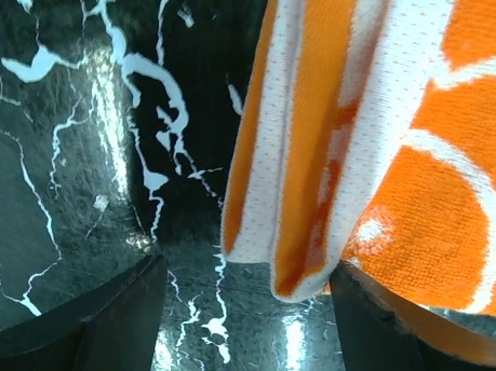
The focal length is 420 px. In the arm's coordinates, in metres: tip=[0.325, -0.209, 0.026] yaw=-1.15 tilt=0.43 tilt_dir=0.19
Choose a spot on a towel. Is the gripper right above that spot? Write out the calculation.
Towel: at (416, 146)
Going straight down, the gripper lands at: (244, 250)
Gap right in the picture ≈ 0.051 m
Gap up in the picture ≈ 0.046 m
Picture right, in the arm's axes = (cos(yaw), sin(yaw)) = (cos(-1.15), sin(-1.15)) = (0.408, -0.913)
Picture up, in the arm's axes = (-sin(yaw), cos(yaw)) = (0.913, 0.408)
Move = gap right × picture right + gap up × picture up = 0.051 × (0.408, -0.913) + 0.046 × (0.913, 0.408) = (0.063, -0.028) m
New position = tip + move = (0.325, -0.209) + (0.063, -0.028) = (0.388, -0.237) m
Length of the move = √(0.063² + (-0.028)²) = 0.069 m
Lined up (within 0.02 m)? 0.069 ≥ 0.02, so no
